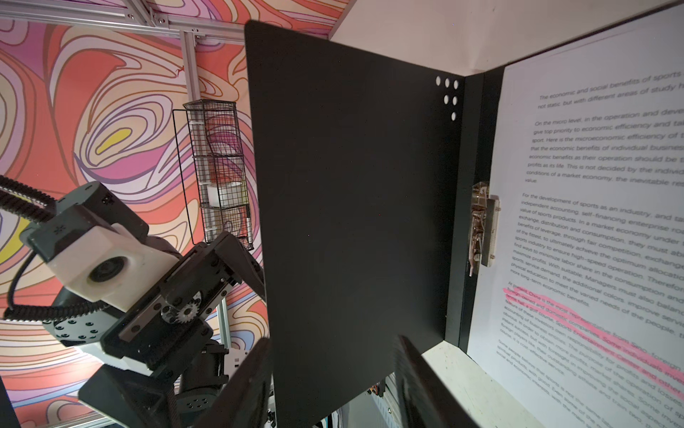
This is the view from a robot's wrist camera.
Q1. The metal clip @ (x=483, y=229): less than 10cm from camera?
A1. No

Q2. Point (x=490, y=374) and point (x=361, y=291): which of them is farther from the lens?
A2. Point (x=490, y=374)

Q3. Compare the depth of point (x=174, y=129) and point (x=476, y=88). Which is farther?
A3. Point (x=174, y=129)

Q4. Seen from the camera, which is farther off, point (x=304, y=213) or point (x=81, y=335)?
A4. Point (x=81, y=335)

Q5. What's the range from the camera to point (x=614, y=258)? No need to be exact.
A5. Approximately 17cm

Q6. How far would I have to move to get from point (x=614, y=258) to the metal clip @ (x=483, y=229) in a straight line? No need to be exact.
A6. Approximately 10cm

